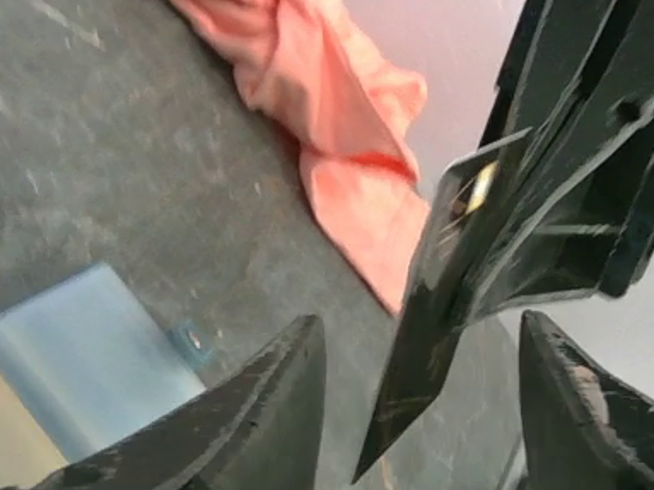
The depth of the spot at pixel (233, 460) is 8.2 centimeters.
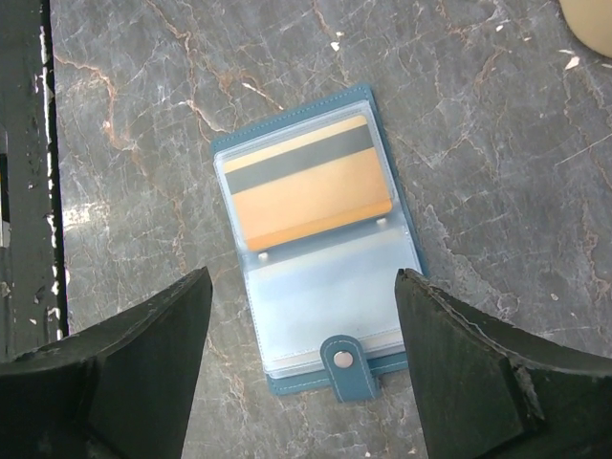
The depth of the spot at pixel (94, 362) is 6.9 centimeters.
